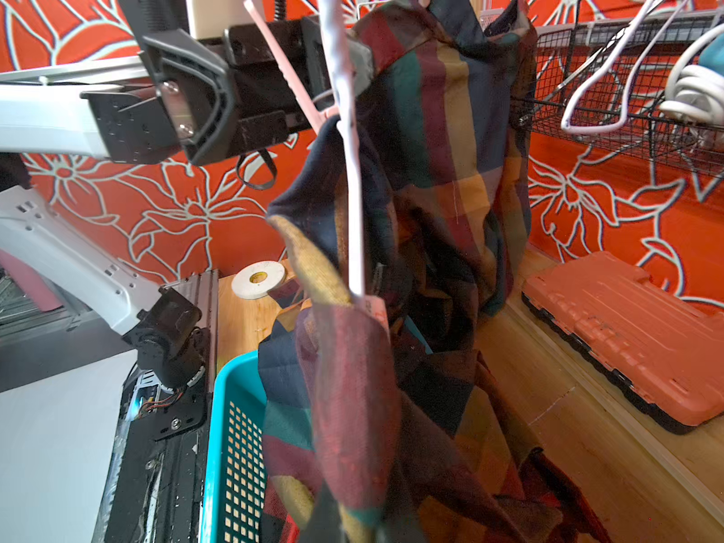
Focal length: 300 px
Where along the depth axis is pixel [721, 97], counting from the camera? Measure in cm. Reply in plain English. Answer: I'd say 25.9cm.
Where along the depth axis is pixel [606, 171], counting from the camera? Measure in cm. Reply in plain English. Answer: I'd say 54.9cm.
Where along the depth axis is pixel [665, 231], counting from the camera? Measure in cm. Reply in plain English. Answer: I'd say 49.0cm.
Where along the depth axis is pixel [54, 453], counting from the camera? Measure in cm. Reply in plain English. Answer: I'd say 44.2cm.
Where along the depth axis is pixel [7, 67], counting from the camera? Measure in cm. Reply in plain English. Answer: I'd say 48.8cm.
